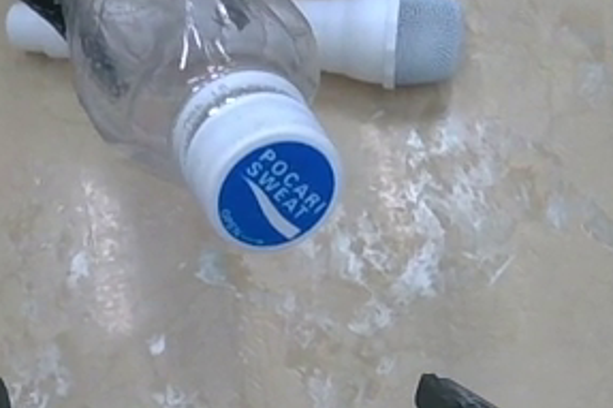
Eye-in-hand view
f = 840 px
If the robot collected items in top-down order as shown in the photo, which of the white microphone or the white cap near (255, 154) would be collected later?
the white cap
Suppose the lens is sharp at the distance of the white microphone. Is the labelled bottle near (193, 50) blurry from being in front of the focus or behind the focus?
in front of the focus
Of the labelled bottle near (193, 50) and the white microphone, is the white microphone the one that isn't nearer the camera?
yes
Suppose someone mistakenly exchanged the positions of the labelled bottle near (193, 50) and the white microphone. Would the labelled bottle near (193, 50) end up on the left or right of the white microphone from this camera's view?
right
